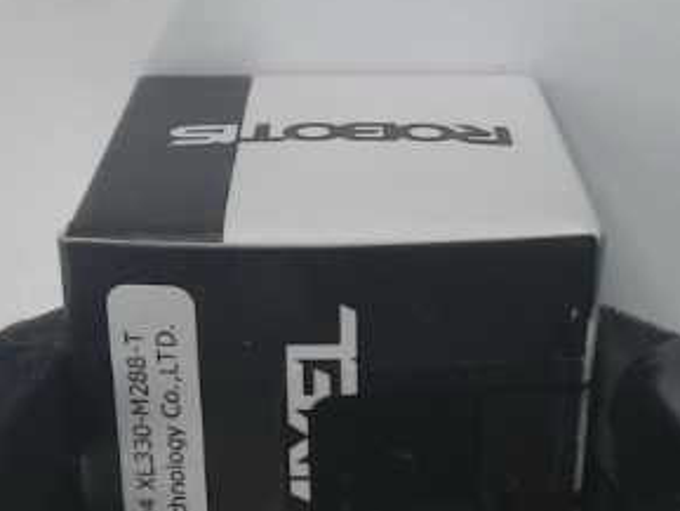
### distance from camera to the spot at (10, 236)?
About 189 mm.

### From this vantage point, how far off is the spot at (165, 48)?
About 178 mm.

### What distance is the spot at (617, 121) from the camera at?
About 181 mm.

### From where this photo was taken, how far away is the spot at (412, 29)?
About 177 mm.

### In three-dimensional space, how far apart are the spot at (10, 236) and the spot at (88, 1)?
About 32 mm.

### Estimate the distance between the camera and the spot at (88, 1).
About 177 mm.

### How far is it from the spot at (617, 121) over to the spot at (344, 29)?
About 34 mm.

